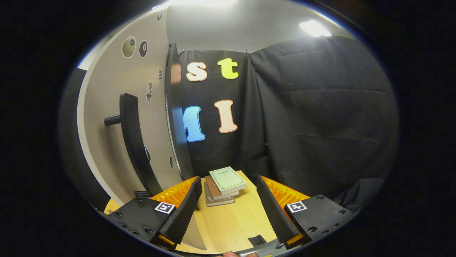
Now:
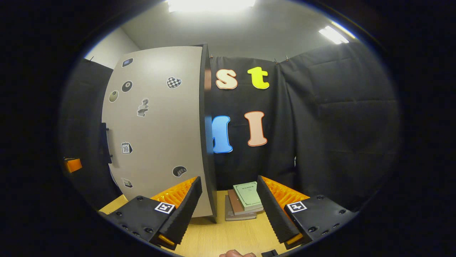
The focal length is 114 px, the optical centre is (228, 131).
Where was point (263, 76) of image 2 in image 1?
[233, 67]
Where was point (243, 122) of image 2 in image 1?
[213, 111]
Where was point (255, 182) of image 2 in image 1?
[229, 168]
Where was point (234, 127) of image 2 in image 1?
[205, 116]
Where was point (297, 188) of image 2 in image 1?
[272, 172]
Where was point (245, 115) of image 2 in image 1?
[215, 104]
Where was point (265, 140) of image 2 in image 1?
[235, 127]
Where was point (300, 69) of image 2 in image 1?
[270, 59]
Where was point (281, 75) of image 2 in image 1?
[251, 65]
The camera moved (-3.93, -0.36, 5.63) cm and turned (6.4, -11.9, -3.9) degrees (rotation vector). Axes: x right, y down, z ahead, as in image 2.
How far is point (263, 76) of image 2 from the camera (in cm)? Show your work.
Same point in image 1: (233, 67)
Lens distortion: too large to triangulate
Depth: about 97.4 cm
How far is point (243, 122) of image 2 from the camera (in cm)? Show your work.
Same point in image 1: (213, 111)
Lens distortion: small
With the camera's turn undone = (213, 111) rotated by (-6.4, 11.9, 3.9) degrees = (238, 124)
Parallax in x = 238 - 243 = -5 px, too small to triangulate
Depth: about 90.5 cm
